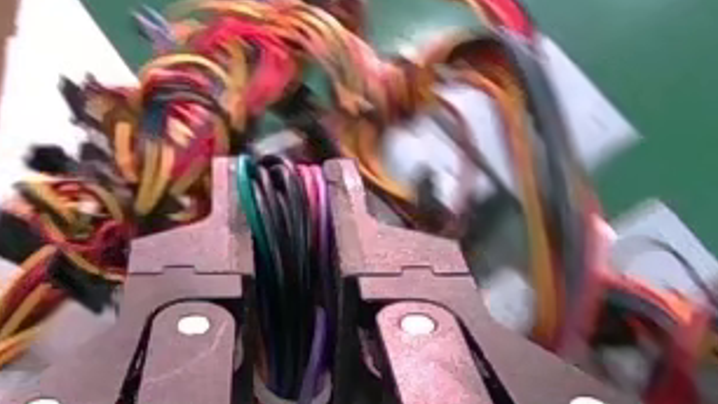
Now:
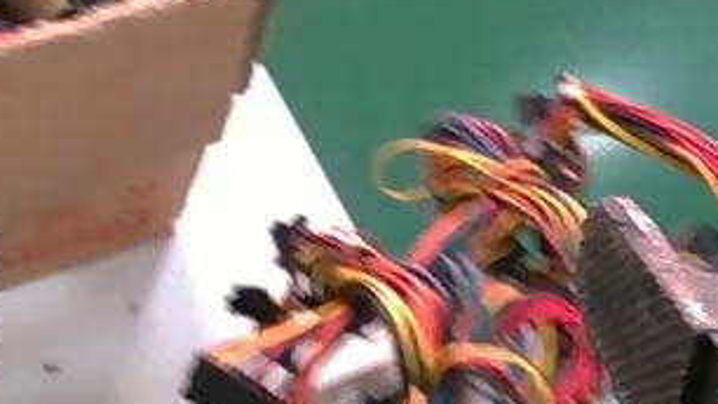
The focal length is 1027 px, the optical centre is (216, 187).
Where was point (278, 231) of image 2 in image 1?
[68, 89]
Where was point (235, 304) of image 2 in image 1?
[33, 162]
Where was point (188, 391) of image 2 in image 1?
out of view
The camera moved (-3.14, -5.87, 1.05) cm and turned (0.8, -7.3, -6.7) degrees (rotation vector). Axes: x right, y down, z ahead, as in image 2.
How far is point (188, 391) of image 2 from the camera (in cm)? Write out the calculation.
Same point in image 1: out of view, so can't triangulate
Estimated depth: about 40.8 cm
